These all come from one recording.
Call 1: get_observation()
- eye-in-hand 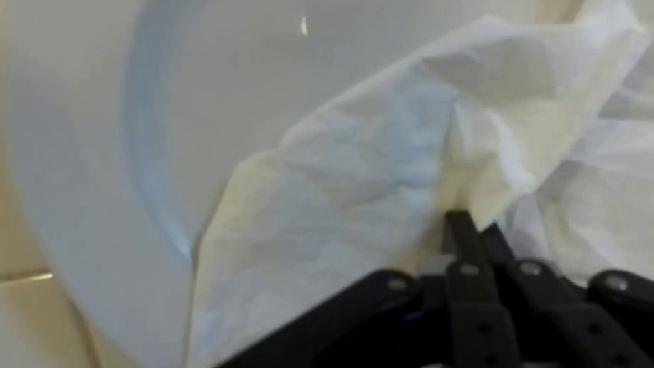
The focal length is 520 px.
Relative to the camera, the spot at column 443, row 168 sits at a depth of 166 mm.
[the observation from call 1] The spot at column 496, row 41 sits 152 mm from the camera.
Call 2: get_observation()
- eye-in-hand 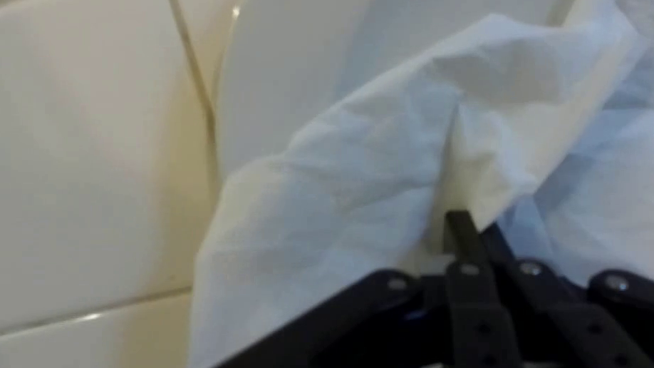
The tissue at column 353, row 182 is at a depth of 169 mm.
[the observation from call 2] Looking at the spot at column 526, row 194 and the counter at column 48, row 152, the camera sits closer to the spot at column 526, row 194.
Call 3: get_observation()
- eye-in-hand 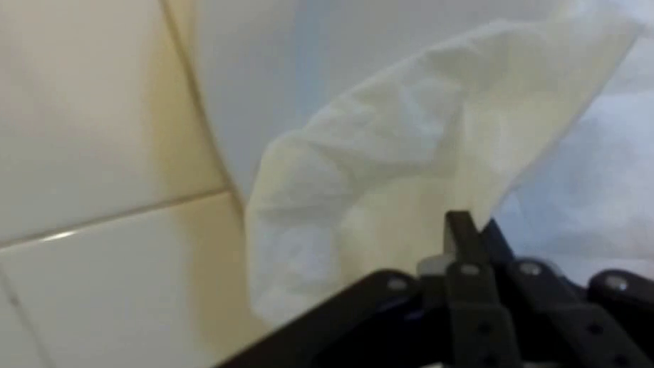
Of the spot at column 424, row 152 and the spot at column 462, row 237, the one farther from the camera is the spot at column 424, row 152.
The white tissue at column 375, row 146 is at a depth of 172 mm.
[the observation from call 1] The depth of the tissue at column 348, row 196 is 171 mm.
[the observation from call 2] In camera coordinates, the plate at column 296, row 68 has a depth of 162 mm.
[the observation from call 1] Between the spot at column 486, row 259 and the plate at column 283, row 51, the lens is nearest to the spot at column 486, row 259.
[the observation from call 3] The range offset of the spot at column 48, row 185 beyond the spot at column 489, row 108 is 66 mm.
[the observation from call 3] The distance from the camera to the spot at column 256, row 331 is 244 mm.
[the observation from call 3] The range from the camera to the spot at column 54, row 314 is 249 mm.
